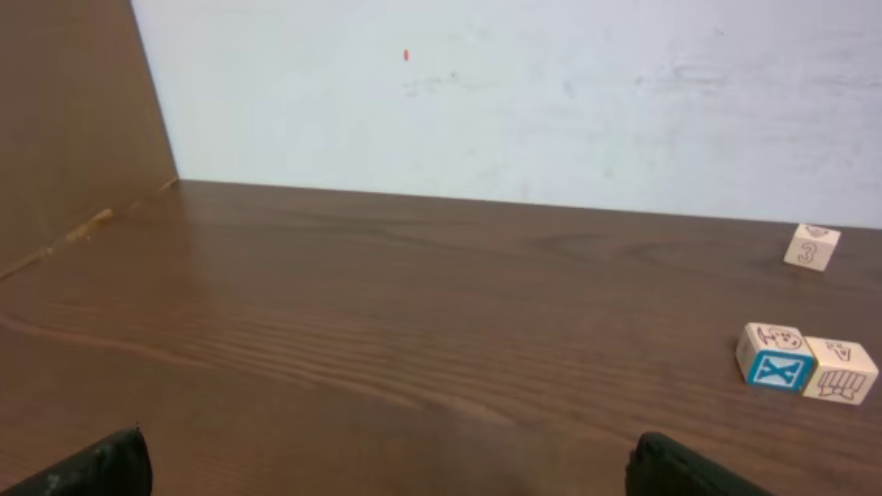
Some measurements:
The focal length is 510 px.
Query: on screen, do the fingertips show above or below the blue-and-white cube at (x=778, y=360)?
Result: below
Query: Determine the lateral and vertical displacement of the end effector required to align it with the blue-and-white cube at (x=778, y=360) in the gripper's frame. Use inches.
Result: right 9.8 in / down 4.5 in
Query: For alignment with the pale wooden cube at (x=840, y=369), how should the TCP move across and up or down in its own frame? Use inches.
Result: right 10.8 in / down 4.3 in
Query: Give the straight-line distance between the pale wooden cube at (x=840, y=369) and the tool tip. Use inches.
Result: 13.5 in
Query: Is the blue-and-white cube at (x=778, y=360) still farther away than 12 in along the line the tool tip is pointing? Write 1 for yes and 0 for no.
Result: 0
